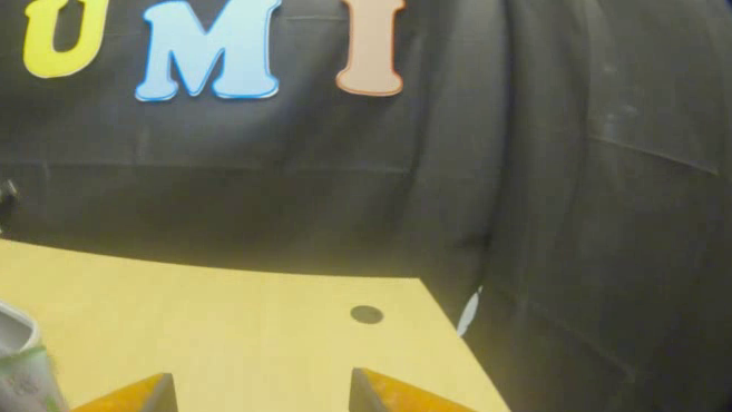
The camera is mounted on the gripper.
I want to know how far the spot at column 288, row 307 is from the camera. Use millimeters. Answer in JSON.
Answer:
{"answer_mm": 529}
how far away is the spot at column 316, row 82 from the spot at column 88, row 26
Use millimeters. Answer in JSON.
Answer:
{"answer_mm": 611}
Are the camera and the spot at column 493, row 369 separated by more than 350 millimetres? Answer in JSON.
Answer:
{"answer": true}
